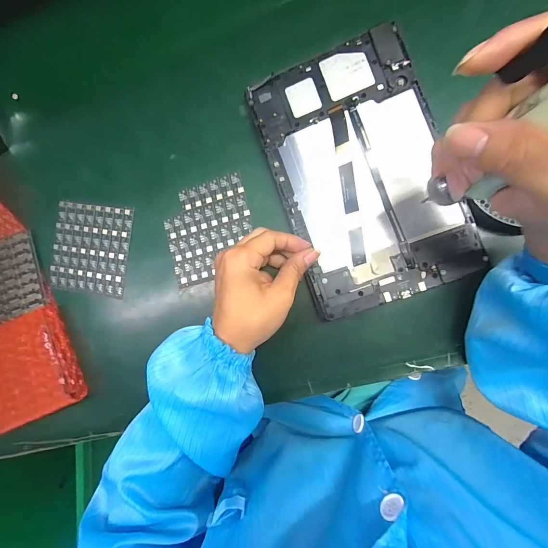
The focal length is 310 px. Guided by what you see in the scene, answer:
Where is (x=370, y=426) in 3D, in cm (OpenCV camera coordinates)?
(10.1, 16.1, 32.3)

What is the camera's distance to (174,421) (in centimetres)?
24.3

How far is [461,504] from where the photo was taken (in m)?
0.224

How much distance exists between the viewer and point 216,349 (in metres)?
0.244

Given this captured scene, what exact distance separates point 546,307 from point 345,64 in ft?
0.852

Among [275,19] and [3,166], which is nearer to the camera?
[275,19]

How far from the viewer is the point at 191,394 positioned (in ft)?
0.770

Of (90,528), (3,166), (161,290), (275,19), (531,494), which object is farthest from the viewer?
(161,290)

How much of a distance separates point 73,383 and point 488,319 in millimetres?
406

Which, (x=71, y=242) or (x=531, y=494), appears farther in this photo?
(x=71, y=242)

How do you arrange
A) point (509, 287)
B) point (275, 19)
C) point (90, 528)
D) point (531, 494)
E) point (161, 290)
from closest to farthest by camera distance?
point (509, 287) < point (531, 494) < point (90, 528) < point (275, 19) < point (161, 290)

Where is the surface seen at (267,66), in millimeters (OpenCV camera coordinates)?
(-7, -221, 327)

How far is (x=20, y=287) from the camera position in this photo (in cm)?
35.8

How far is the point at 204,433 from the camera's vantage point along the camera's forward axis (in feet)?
0.820

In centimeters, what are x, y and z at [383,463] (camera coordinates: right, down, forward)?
(9.7, 16.7, 27.1)

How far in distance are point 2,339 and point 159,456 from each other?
236 millimetres

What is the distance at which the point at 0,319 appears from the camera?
1.185ft

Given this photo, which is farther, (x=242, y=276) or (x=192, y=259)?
(x=192, y=259)

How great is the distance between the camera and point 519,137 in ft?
0.424

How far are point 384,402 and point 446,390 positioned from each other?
0.110 m

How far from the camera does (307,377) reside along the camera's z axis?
0.308 meters

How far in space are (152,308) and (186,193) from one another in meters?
0.416

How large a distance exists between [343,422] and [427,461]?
0.102 m
